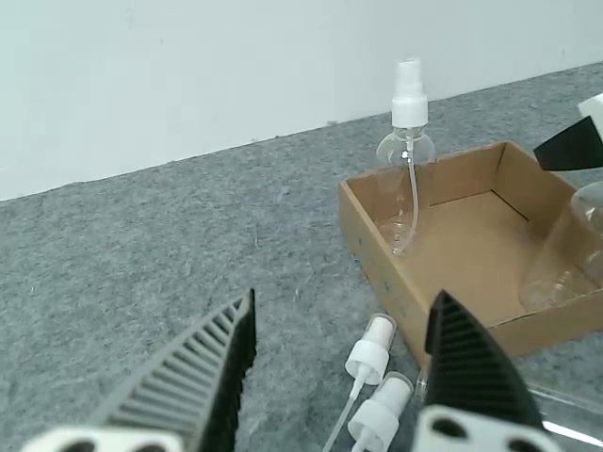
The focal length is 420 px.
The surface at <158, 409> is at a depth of 3in.
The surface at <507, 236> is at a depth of 12in.
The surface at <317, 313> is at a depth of 11in.
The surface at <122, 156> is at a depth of 17in.
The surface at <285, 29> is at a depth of 17in.
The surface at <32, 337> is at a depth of 11in.
